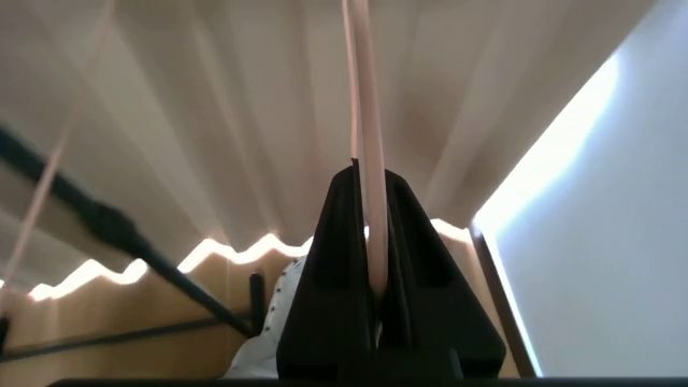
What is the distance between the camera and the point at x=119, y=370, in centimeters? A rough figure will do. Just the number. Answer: 90
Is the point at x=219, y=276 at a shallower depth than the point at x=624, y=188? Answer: nope
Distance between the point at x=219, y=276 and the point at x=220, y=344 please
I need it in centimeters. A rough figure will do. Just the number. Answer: 18
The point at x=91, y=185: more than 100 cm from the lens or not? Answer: nope
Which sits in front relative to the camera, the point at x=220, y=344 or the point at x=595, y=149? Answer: point at x=595, y=149
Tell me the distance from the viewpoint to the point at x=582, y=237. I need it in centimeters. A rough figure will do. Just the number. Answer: 72
